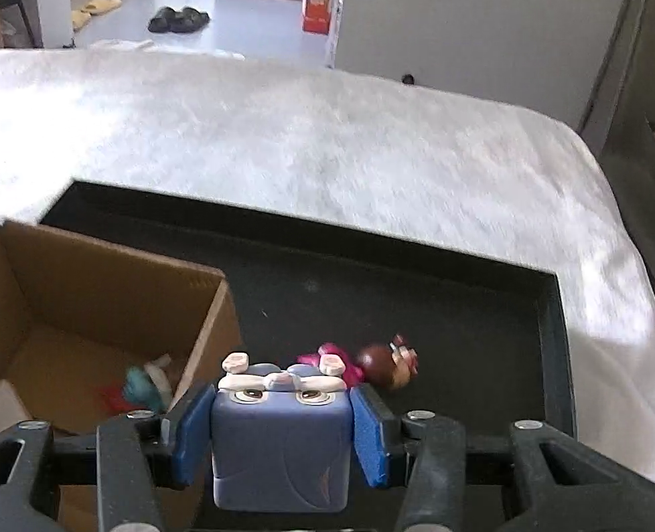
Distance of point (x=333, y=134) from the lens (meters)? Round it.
Point (x=333, y=134) is at a depth of 0.54m.
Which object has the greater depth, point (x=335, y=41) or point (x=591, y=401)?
Depth comparison of point (x=335, y=41) and point (x=591, y=401): the farther is point (x=335, y=41).
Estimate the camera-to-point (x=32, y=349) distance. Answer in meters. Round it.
In camera coordinates, point (x=32, y=349) has a depth of 0.27m.
